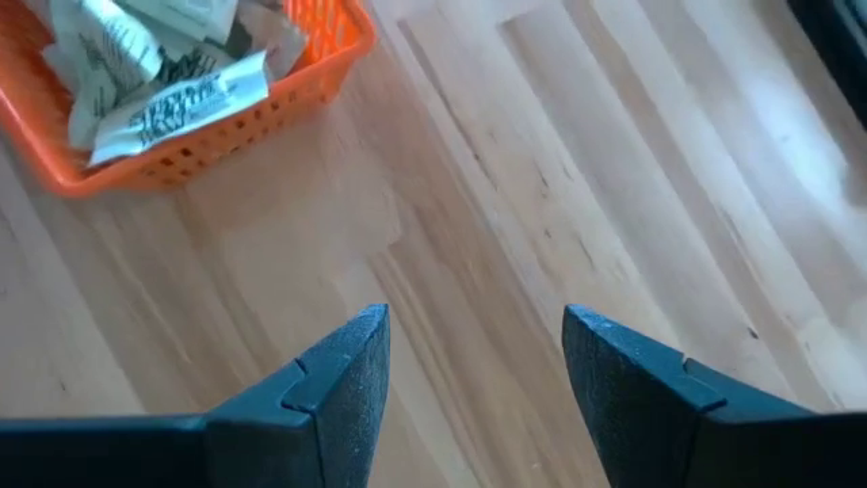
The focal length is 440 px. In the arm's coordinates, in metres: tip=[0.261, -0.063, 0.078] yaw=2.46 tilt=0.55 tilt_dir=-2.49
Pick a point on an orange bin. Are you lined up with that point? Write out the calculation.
Orange bin: at (332, 21)
Spot straight below the gripper: (434, 321)
Error right in the picture ≈ -0.047 m
Error up in the picture ≈ 0.113 m
Picture right, in the arm's axes = (cos(yaw), sin(yaw)) = (cos(2.46), sin(2.46)) = (-0.777, 0.630)
Picture up, in the arm's axes = (-sin(yaw), cos(yaw)) = (-0.630, -0.777)
Move = error right × picture right + error up × picture up = -0.047 × (-0.777, 0.630) + 0.113 × (-0.630, -0.777) = (-0.035, -0.117) m
New position = tip + move = (0.261, -0.063) + (-0.035, -0.117) = (0.226, -0.180) m
Length of the move = √((-0.035)² + (-0.117)²) = 0.122 m
Lined up (within 0.02 m)? 0.122 ≥ 0.02, so no
